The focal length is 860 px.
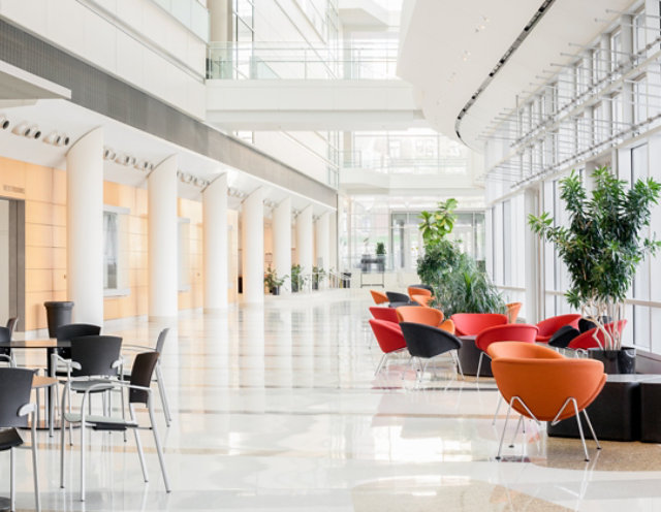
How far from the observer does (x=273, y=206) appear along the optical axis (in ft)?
104

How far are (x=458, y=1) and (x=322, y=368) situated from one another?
5.06m

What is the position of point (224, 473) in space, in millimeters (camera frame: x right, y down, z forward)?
(-666, 1368, 5398)

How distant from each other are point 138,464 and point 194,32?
1470cm

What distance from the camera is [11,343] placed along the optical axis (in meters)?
7.24

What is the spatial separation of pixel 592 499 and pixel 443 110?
1396 centimetres

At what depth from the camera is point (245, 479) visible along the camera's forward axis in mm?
5254

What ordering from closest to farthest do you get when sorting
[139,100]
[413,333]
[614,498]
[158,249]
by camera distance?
[614,498] → [413,333] → [139,100] → [158,249]

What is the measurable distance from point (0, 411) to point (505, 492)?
280cm

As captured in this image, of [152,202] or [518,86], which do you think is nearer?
[518,86]

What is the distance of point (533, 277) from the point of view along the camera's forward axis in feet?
51.0

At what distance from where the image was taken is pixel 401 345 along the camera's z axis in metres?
10.1

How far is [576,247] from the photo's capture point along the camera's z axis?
770 cm

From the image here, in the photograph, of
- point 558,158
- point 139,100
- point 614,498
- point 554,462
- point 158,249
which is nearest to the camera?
point 614,498

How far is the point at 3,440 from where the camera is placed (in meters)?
4.48

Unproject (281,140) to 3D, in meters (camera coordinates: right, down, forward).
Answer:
(-1.62, -3.81, 28.38)

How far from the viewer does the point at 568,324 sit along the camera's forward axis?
1014 cm

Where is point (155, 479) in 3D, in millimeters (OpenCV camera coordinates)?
(-1069, 1366, 5242)

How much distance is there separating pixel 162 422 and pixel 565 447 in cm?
319

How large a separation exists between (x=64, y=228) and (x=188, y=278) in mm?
7180

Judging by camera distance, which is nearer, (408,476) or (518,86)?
(408,476)

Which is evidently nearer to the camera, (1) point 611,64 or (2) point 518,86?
(1) point 611,64

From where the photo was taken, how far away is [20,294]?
15.4 m
